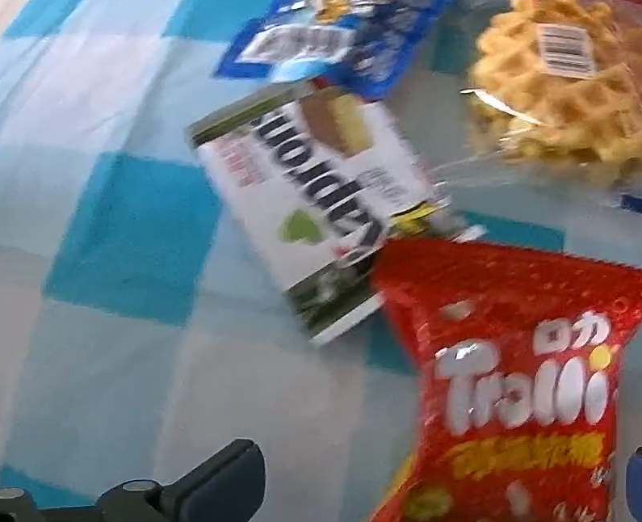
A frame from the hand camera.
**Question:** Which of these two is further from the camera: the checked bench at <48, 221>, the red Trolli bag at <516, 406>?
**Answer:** The checked bench

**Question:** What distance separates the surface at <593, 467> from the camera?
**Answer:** 13.9 centimetres

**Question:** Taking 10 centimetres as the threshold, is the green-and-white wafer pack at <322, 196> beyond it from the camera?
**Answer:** Yes

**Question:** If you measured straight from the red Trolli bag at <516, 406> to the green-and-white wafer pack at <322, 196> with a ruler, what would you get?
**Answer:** 8.1 centimetres

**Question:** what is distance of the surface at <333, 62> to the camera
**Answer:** 19.6 centimetres

